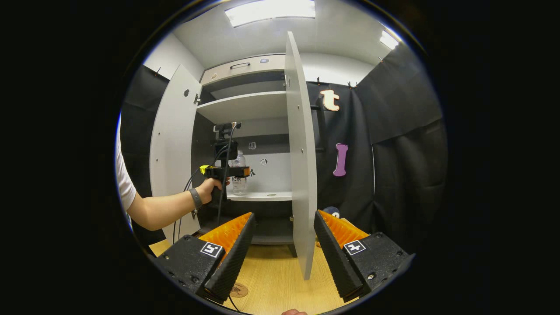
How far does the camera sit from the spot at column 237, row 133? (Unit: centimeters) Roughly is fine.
The depth of the spot at column 237, row 133 is 78 centimeters.
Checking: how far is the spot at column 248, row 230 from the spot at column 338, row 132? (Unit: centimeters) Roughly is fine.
In the real scene, the spot at column 248, row 230 and the spot at column 338, row 132 are separated by 100 centimeters, point to point.
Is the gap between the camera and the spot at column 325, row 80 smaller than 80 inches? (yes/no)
yes
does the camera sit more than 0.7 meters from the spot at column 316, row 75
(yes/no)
yes
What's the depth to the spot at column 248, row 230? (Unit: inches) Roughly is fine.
Seen from the camera, the spot at column 248, row 230 lies at a depth of 5 inches.
